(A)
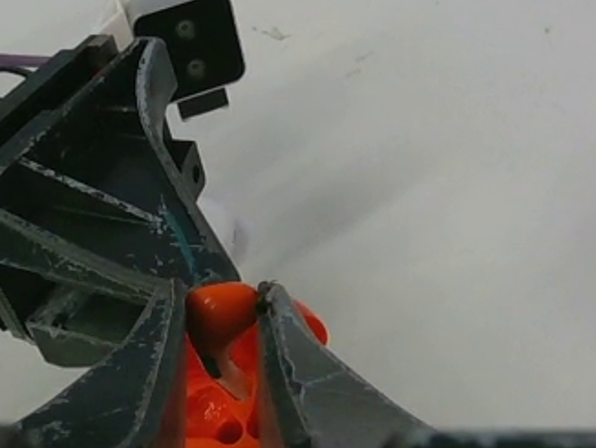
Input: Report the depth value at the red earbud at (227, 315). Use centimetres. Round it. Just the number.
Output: 14
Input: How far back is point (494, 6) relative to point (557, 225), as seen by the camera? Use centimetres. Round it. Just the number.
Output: 9
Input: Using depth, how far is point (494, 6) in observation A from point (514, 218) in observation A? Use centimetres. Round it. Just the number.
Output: 16
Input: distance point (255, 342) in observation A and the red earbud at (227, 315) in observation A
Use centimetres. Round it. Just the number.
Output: 1
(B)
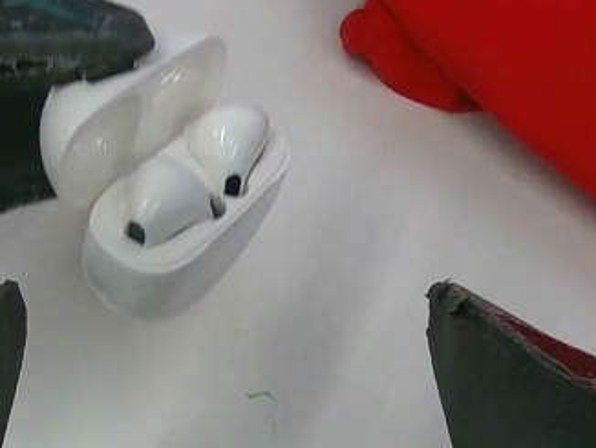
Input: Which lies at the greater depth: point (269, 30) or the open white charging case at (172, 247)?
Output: point (269, 30)
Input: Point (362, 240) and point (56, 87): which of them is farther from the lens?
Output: point (362, 240)
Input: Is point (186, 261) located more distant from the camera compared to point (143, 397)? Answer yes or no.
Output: No
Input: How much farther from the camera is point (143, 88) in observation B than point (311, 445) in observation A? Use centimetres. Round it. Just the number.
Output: 5
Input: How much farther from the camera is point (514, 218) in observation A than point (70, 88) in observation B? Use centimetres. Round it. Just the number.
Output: 27
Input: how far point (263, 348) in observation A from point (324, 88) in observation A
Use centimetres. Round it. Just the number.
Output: 36
